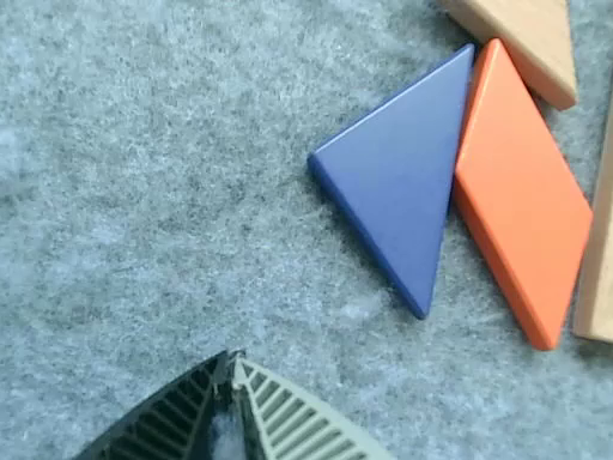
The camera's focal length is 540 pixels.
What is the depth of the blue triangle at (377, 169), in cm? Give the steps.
Real size ≈ 3.4 cm
Endpoints: (308, 157), (452, 182)
Apparent size = sqrt((452 - 308)^2 + (182 - 157)^2) = 146 px
Distance = focal length * real size / apparent size = 540 * 3.4 / 146 = 12.6 cm
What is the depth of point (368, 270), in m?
0.13
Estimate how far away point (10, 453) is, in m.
0.13
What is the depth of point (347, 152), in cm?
12.2
